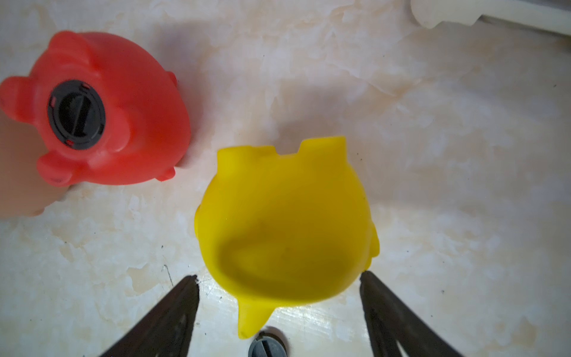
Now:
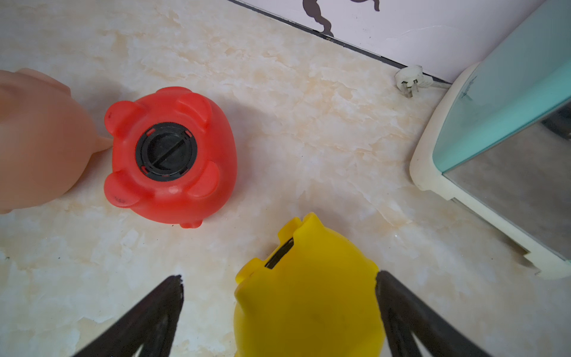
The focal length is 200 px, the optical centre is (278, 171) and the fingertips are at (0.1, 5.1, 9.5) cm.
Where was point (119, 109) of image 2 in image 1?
[7, 90]
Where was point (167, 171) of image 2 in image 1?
[87, 136]
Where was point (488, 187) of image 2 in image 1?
out of view
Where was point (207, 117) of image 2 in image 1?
[89, 56]
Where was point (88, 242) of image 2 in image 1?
[107, 215]
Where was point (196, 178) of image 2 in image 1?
[111, 132]
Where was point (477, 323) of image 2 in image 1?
[520, 176]
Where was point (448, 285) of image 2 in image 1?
[478, 143]
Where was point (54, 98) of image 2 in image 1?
out of view
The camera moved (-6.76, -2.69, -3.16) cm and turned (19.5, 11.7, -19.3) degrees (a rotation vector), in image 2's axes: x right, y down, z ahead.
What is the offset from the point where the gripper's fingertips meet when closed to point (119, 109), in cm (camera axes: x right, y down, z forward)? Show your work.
In image 1: (7, 90)
Lens distortion: small
Corrected for the turn = (7, 90) rotated by (-19.5, -11.7, 19.3) degrees = (-37, 46)
Parallax in x = -37 - 119 = -156 px
Pixels from centre = -37 - 278 = -315 px
Depth = (focal length × move right - pixels from centre × move ahead) / parallax = (200 × (-6.76) - (-315) × (-3.16)) / (-156) = (-1352 - 995.4) / (-156) = -2347.4 / (-156) = 15.0 cm
Right of the camera ≈ -11.9 cm
Down from the camera ≈ -4.4 cm
From the fingertips = (right, down, depth) - fingertips = (-11.9, -4.4, 15.0) - (0.1, 5.1, 9.5) = (-12.0, -9.5, 5.5) cm
If I closed now, would that point be between the fingertips? no
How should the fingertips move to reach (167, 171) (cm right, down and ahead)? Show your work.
In image 1: (87, 136)
Lens distortion: small
Corrected for the turn = (87, 136) rotated by (-19.5, -11.7, 19.3) degrees = (24, 123)
Parallax in x = 24 - 167 = -143 px
Pixels from centre = 24 - 278 = -254 px
Depth = (focal length × move right - pixels from centre × move ahead) / parallax = (200 × (-6.76) - (-254) × (-3.16)) / (-143) = (-1352 - 802.64) / (-143) = -2154.64 / (-143) = 15.1 cm
Right of the camera = (x - centre x) × depth / focal length = (167 - 278) × 15.1 / 200 = -8.4 cm
Down from the camera = (y - centre y) × depth / focal length = (171 - 171) × 15.1 / 200 = 0.0 cm
From the fingertips = (right, down, depth) - fingertips = (-8.4, 0.0, 15.1) - (0.1, 5.1, 9.5) = (-8.5, -5.1, 5.6) cm
If I closed now, would that point be between the fingertips? no
